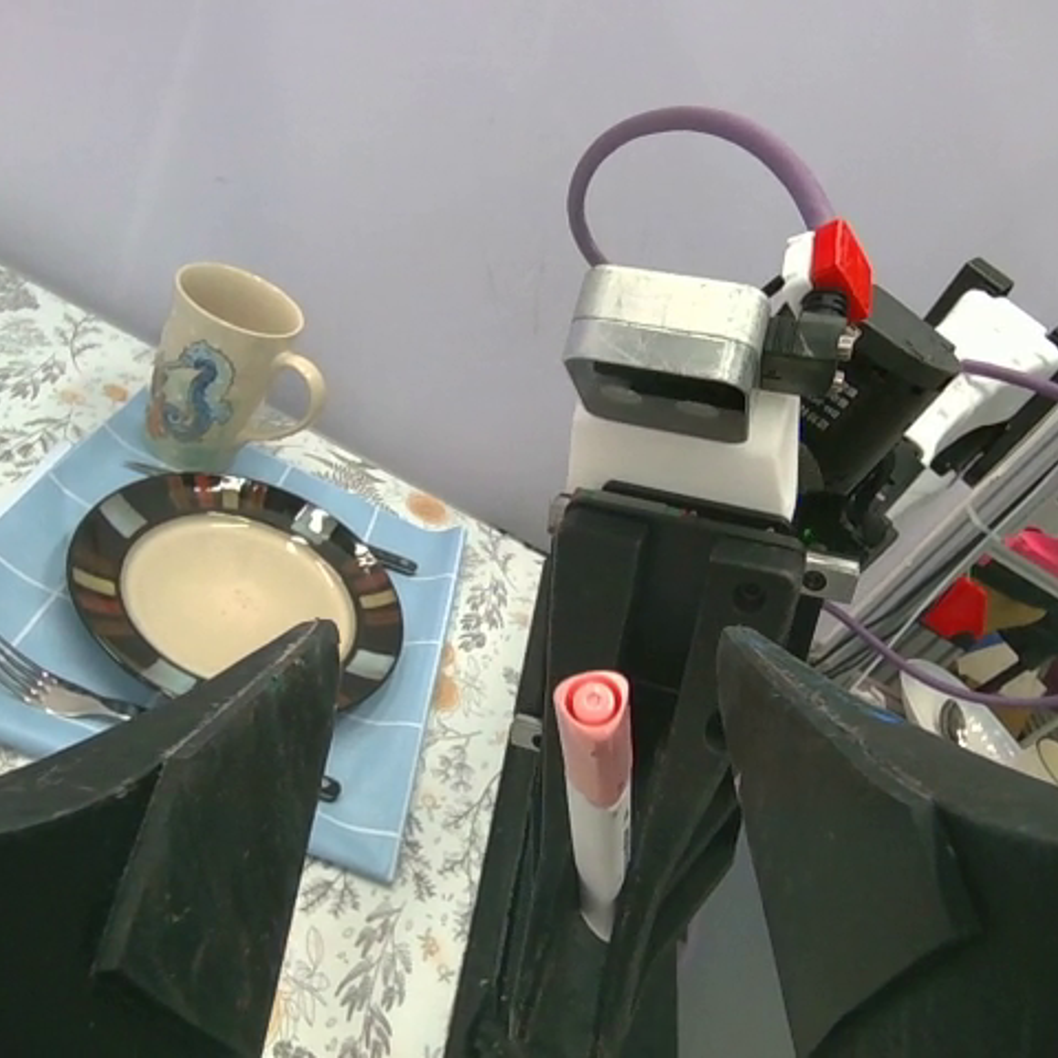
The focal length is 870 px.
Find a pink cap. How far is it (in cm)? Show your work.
Location: (591, 699)
Endpoints: (560, 740), (628, 737)
Size in the image = √((628 − 560)² + (740 − 737)²) = 68 px
Actual size ≈ 1.1 cm
Distance = focal length × actual size ÷ size in the image = 870 × 1.1 ÷ 68 = 14.1 cm
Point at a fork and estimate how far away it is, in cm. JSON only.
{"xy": [34, 684], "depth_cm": 47.6}
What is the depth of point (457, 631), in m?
0.695
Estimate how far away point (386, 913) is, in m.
0.489
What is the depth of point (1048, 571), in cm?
144.5
